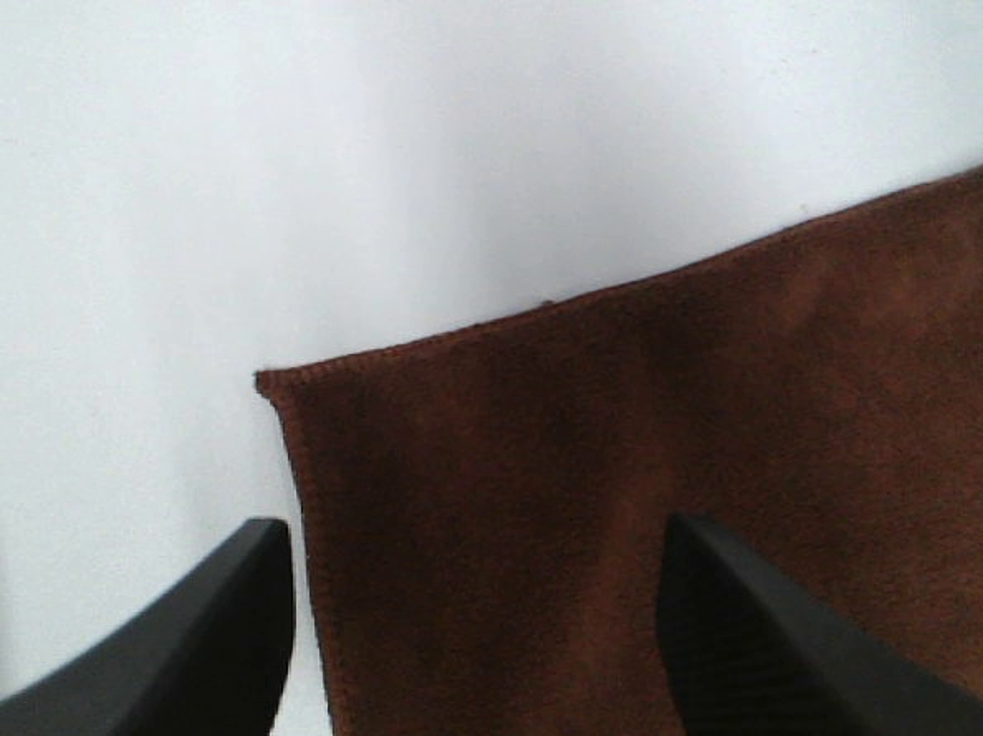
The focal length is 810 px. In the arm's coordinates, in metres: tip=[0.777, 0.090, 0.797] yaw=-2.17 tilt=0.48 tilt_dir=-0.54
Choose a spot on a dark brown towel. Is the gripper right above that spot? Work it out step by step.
Dark brown towel: at (798, 387)
Going straight down, the gripper lands at: (475, 529)
Gap right in the picture ≈ 0.077 m
Gap up in the picture ≈ 0.034 m
Picture right, in the arm's axes = (cos(yaw), sin(yaw)) = (cos(-2.17), sin(-2.17)) = (-0.564, -0.826)
Picture up, in the arm's axes = (-sin(yaw), cos(yaw)) = (0.826, -0.564)
Move = gap right · picture right + gap up · picture up = 0.077 · (-0.564, -0.826) + 0.034 · (0.826, -0.564) = (-0.015, -0.083) m
New position = tip + move = (0.777, 0.090) + (-0.015, -0.083) = (0.762, 0.007) m
Distance to move = √((-0.015)² + (-0.083)²) = 0.084 m
Lined up (within 0.02 m)? 0.084 ≥ 0.02, so no
